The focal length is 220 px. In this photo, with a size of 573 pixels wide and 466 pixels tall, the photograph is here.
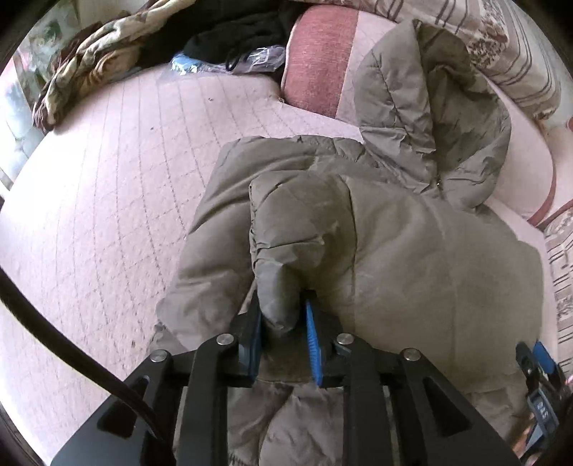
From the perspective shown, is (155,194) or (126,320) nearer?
(126,320)

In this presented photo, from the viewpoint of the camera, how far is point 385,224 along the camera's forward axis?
0.420 feet

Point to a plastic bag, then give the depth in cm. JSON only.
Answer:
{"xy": [258, 57], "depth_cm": 30.2}

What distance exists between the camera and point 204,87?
0.280 m

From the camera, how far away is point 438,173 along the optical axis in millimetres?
232

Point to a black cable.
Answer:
(54, 333)

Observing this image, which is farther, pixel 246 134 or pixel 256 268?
pixel 246 134

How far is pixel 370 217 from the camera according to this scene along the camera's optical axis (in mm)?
128

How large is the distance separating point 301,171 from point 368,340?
0.104 metres

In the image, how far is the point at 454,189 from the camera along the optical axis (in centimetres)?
22.0

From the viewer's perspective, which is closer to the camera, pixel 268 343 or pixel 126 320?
pixel 268 343

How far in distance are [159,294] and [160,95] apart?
1.058ft

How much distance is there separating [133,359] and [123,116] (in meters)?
0.349

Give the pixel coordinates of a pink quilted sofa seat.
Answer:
(90, 215)

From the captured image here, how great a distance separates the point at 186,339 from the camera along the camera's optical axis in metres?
0.110

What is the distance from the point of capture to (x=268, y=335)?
0.094 metres

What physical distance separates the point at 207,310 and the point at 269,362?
0.044m

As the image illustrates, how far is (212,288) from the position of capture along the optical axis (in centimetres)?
11.4

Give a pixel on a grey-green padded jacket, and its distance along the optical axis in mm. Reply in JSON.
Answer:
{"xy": [412, 269], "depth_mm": 117}

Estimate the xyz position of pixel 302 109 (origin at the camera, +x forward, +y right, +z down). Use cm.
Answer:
(31.9, 2.7, -21.5)

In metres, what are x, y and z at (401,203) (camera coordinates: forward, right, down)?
(0.138, 0.082, -0.025)
